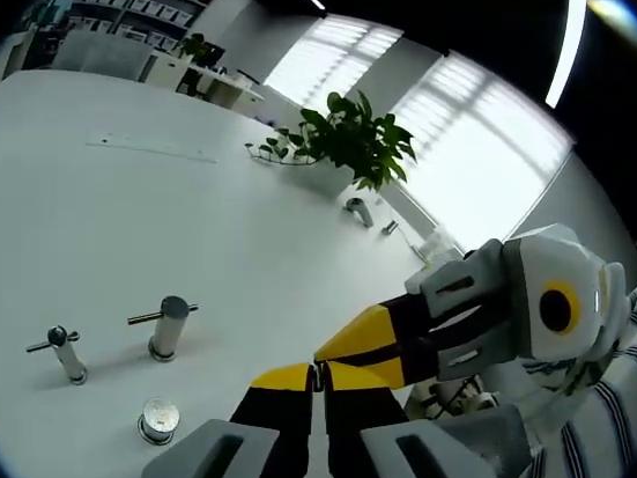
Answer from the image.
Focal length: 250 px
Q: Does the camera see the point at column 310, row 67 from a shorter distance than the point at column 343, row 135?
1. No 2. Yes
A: 1
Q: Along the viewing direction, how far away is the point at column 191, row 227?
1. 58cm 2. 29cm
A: 2
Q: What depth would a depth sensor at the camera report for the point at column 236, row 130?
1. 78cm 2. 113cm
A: 1
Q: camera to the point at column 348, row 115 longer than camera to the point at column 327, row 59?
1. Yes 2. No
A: 2
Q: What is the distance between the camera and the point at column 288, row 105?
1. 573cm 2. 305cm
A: 2
